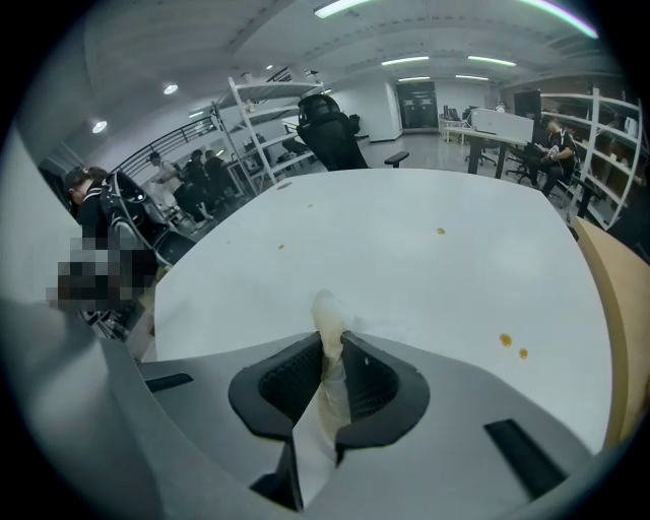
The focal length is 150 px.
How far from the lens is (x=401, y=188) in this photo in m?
0.265

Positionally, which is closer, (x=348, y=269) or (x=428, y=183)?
(x=348, y=269)

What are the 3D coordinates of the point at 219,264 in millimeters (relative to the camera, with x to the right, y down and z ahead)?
(-214, 11, 254)

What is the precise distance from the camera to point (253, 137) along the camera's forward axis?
1479 millimetres

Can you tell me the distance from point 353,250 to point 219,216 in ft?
10.900

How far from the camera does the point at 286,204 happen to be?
0.353 metres

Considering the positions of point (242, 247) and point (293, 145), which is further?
point (293, 145)

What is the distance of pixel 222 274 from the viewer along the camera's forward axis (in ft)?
0.745

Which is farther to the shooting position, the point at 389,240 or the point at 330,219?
the point at 330,219

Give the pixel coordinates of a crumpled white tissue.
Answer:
(326, 315)

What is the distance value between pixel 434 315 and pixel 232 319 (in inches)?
8.27

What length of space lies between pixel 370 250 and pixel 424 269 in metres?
0.063

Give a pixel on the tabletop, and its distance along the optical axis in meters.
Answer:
[406,265], 0.148 meters

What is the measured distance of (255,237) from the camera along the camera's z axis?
28.2 centimetres

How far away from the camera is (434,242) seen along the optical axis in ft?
0.516

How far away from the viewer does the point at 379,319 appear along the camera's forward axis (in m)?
0.119

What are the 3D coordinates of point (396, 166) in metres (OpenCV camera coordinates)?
(0.442, -0.645, 0.928)

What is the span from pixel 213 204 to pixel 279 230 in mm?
3625

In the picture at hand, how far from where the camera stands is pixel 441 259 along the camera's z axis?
140 mm
